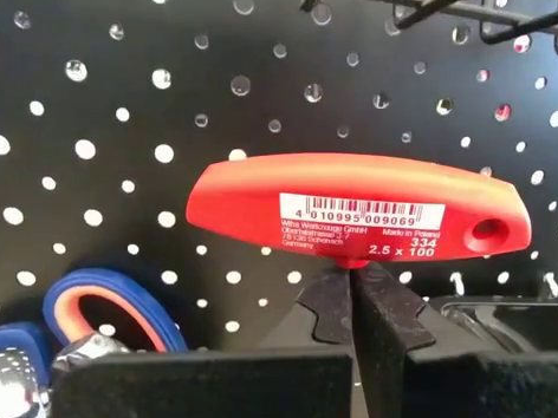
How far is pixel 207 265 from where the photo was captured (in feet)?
0.530

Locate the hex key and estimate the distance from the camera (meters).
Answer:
(359, 210), 0.077 meters

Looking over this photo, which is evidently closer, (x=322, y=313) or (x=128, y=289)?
(x=322, y=313)

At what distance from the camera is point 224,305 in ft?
0.555

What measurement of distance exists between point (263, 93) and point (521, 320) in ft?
0.518

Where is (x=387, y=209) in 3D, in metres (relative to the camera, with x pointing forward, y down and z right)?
(0.075, 0.000, 0.022)

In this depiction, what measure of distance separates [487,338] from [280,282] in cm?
9.9

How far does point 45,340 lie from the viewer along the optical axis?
0.159m

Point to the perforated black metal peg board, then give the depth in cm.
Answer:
[116, 102], 13.8 cm

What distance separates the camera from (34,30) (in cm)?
12.9

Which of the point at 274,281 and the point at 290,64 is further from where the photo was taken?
the point at 274,281

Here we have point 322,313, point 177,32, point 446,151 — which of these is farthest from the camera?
point 446,151

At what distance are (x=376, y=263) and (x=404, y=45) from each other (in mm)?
87

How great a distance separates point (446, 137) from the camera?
0.497 ft

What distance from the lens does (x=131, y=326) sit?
0.534 feet

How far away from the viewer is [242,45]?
13.4 centimetres

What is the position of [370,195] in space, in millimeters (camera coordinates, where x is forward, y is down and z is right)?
(74, -3, 18)

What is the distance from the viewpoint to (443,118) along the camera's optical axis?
0.149m

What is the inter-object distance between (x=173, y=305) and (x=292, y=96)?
0.099 m
